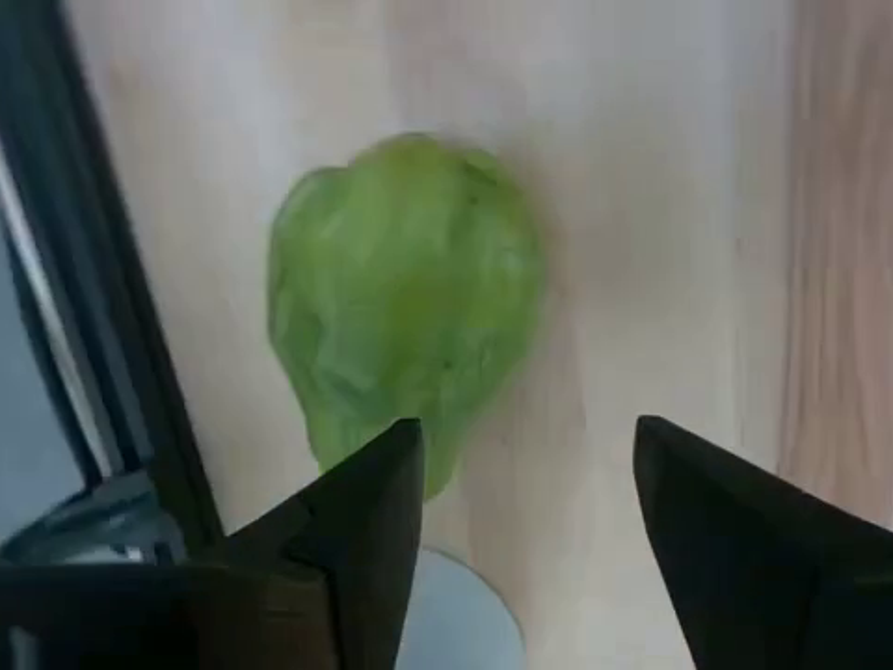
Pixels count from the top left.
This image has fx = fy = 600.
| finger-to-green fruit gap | 4.1 cm |
